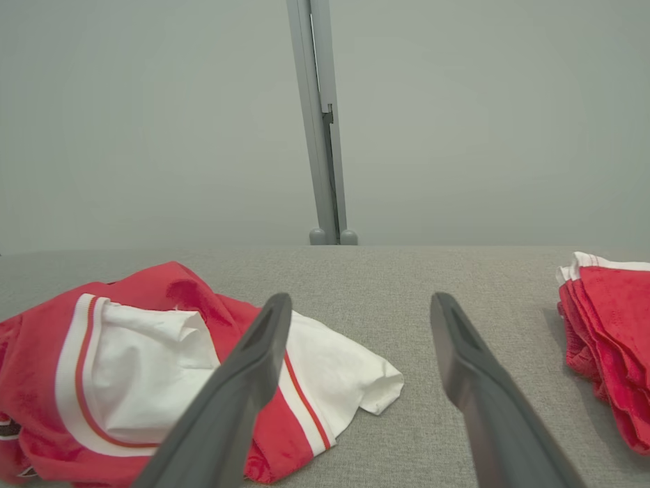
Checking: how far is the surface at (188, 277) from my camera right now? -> Roughly 26.6cm from the viewpoint.
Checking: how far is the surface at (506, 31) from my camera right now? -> Roughly 55.3cm from the viewpoint.
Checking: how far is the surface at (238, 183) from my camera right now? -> Roughly 79.8cm from the viewpoint.
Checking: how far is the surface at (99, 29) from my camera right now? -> Roughly 69.5cm from the viewpoint.
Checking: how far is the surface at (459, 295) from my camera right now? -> Roughly 33.0cm from the viewpoint.
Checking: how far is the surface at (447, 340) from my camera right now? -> Roughly 8.3cm from the viewpoint.
